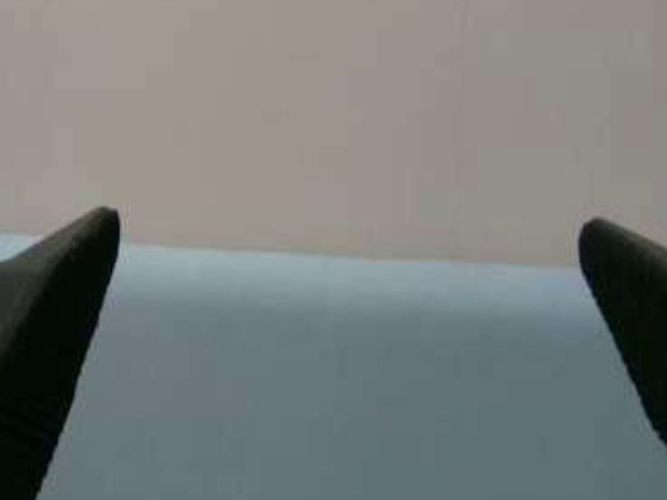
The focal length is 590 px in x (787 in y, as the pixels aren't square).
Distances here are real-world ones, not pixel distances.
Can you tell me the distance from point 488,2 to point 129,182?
0.519m

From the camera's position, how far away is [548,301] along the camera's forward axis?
1.396ft

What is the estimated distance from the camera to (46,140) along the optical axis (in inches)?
31.92

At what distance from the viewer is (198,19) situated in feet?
2.584

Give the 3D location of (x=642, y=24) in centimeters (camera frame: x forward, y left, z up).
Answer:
(76.2, -39.2, 21.5)

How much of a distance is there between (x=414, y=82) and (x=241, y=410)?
46.4cm

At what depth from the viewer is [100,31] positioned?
2.605 ft

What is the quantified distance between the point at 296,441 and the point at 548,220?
1.589 feet

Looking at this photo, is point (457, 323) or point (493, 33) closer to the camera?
point (457, 323)

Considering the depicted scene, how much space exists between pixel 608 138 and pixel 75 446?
2.250 ft

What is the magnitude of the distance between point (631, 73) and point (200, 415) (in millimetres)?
640

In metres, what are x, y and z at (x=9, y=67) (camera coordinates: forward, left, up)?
(0.803, 0.462, 0.194)

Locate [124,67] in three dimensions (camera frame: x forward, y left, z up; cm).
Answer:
(79.8, 29.3, 19.0)

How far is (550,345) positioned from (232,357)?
232mm

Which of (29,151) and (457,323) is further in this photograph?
(29,151)

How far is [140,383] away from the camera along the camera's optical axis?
17.41 inches

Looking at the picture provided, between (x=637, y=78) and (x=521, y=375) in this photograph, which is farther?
(x=637, y=78)

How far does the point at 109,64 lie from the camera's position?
2.618 ft

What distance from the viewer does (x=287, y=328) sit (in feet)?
1.420

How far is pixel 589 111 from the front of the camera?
0.777 metres

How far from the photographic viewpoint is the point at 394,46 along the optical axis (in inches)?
30.75
